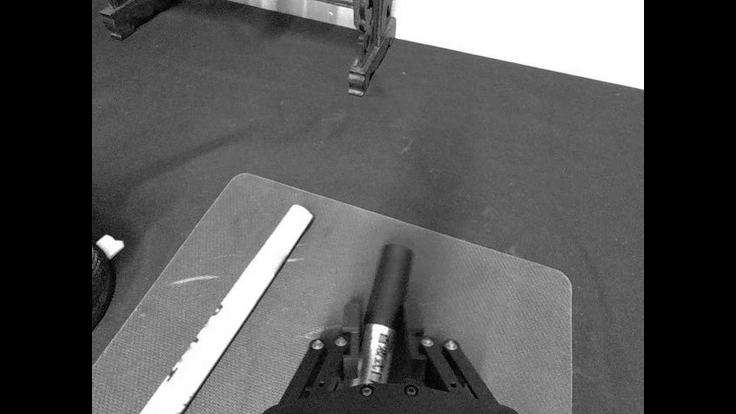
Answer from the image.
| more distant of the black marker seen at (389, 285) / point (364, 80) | point (364, 80) |
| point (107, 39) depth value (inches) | 13.0 |
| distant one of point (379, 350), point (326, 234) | point (326, 234) |
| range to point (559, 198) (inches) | 9.1 |
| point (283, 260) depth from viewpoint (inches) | 7.8 |
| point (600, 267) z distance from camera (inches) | 8.0 |
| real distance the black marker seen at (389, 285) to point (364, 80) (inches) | 7.4 |
